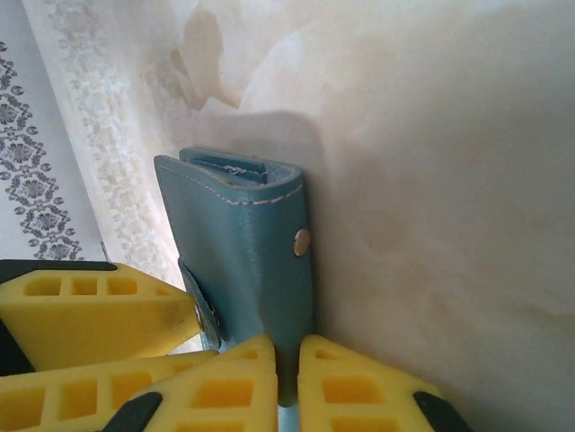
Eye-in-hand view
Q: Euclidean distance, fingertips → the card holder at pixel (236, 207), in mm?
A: 44 mm
